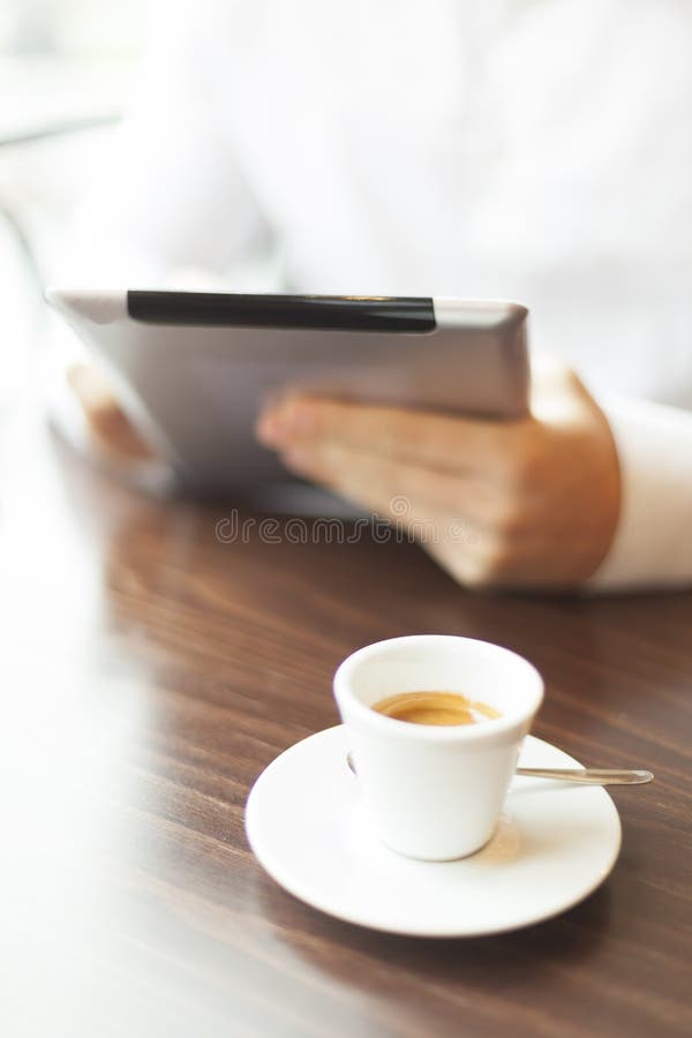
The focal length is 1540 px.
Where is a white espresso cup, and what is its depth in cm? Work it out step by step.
Pixel: (436, 759)
Edges: (431, 860), (438, 634)
Size in the image = √((438 - 431)² + (860 - 634)²) = 226 px
Real size ≈ 6.8 cm
Distance from the camera = focal length · real size / size in the image = 1540 · 6.8 / 226 = 46.3 cm
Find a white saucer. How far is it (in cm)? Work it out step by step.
Pixel: (412, 892)
Edges: (249, 833), (612, 864)
Size in the image = √((612 - 249)² + (864 - 833)²) = 364 px
Real size ≈ 10.9 cm
Distance from the camera = focal length · real size / size in the image = 1540 · 10.9 / 364 = 46.1 cm
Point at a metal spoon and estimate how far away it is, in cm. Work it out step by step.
Pixel: (577, 774)
Edges: (346, 760), (651, 779)
Size in the image = √((651 - 346)² + (779 - 760)²) = 306 px
Real size ≈ 9.9 cm
Distance from the camera = focal length · real size / size in the image = 1540 · 9.9 / 306 = 49.8 cm
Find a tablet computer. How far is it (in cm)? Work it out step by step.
Pixel: (288, 350)
Edges: (105, 370), (524, 356)
Size in the image = √((524 - 105)² + (370 - 356)²) = 419 px
Real size ≈ 17.3 cm
Distance from the camera = focal length · real size / size in the image = 1540 · 17.3 / 419 = 63.6 cm
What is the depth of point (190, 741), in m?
0.547
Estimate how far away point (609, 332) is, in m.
0.899
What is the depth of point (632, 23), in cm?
83.7
